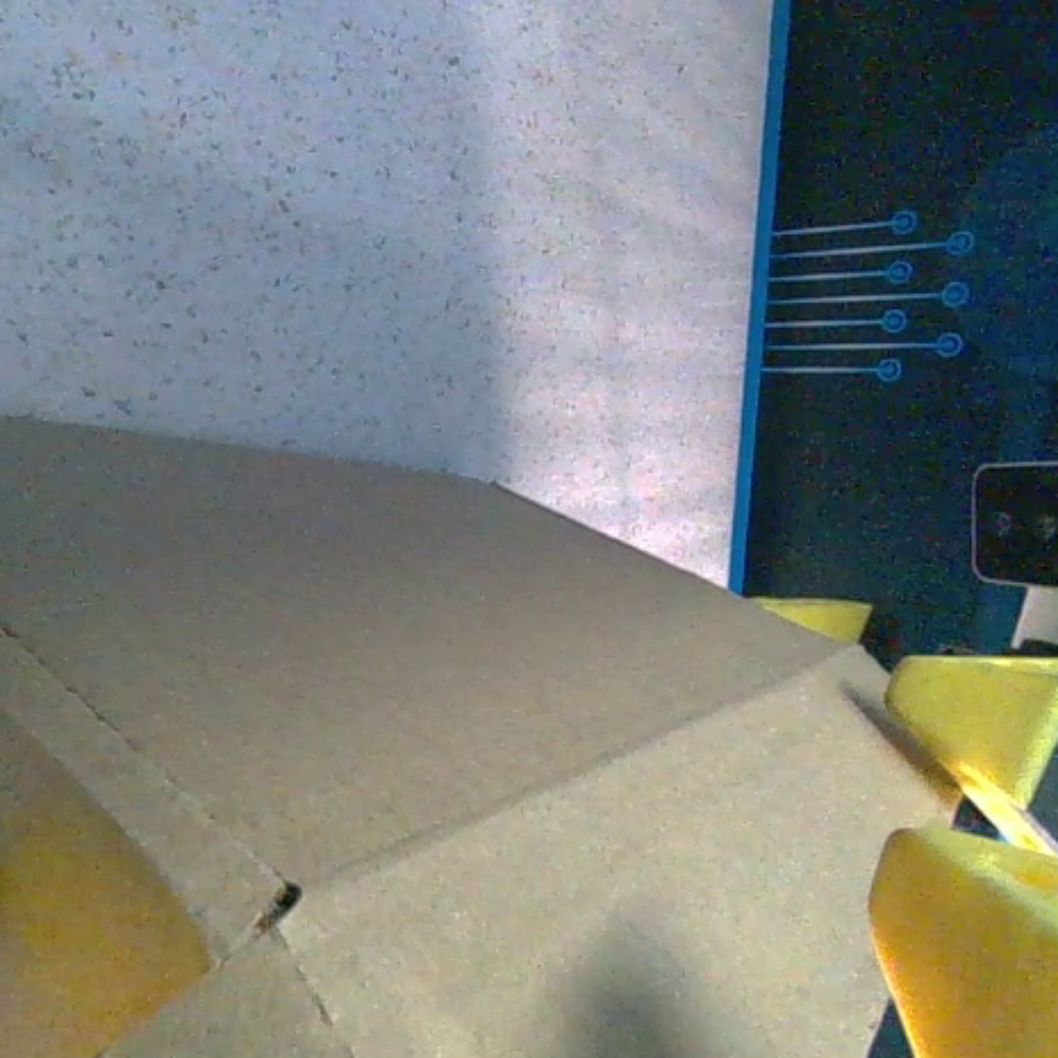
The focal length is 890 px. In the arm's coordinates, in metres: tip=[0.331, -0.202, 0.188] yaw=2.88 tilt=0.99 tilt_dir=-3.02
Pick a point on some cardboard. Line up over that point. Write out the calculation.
Cardboard: pixel (501, 806)
Going straight down, the gripper lands at: (423, 869)
Offset right in the image: about 0.021 m
Offset up in the image: about -0.002 m
Image right, in the arm's axes = (cos(yaw), sin(yaw)) = (cos(2.88), sin(2.88)) = (-0.966, 0.259)
Image up, in the arm's axes = (-sin(yaw), cos(yaw)) = (-0.259, -0.966)
Move = offset right * image right + offset up * image up = 0.021 * (-0.966, 0.259) + (-0.002) * (-0.259, -0.966) = (-0.020, 0.007) m
Target = tip + move = (0.331, -0.202) + (-0.020, 0.007) = (0.311, -0.195) m
Distance to move = sqrt((-0.020)^2 + 0.007^2) = 0.021 m
Already lined up (within 0.02 m)? 0.021 >= 0.02, so no
